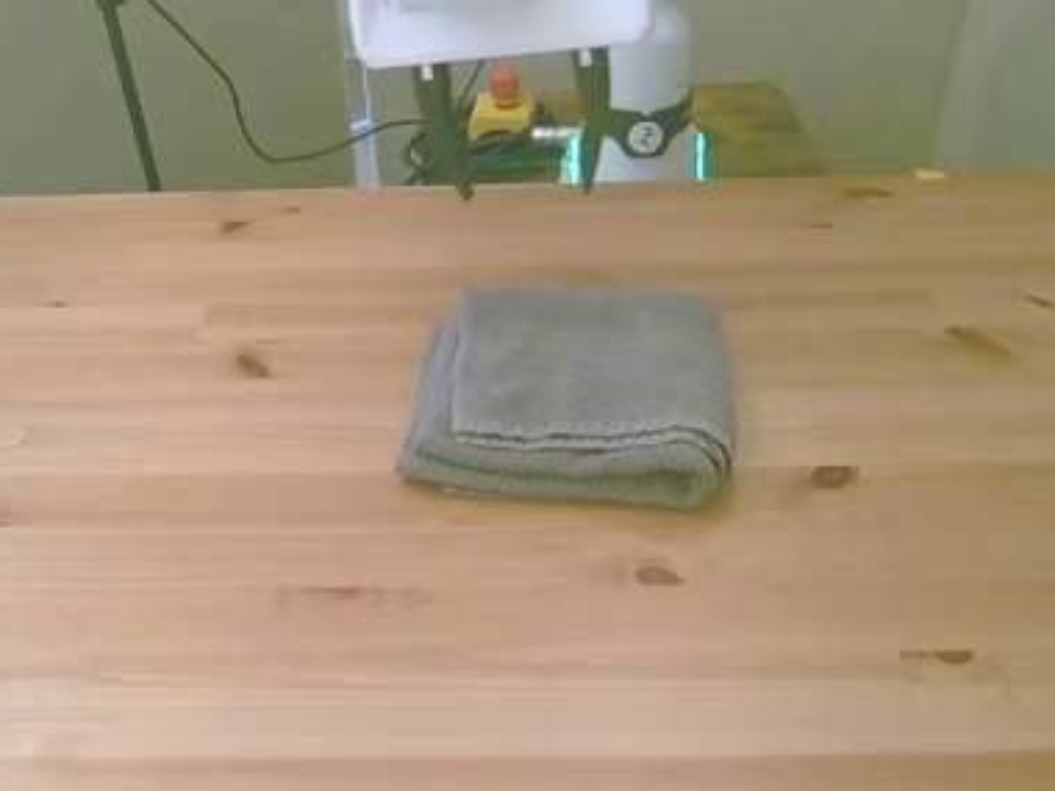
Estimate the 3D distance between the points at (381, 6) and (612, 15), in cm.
15.3
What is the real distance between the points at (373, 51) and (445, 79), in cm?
5.2
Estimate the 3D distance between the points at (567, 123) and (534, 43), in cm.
5.7
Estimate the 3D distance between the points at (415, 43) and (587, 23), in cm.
11.6
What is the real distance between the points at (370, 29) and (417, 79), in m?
0.045
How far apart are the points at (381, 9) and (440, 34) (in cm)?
4.3
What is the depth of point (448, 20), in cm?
70.6
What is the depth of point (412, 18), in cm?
71.3
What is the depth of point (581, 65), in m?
0.695
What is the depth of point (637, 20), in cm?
66.7
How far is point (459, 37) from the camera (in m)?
0.707
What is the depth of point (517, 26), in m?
0.692
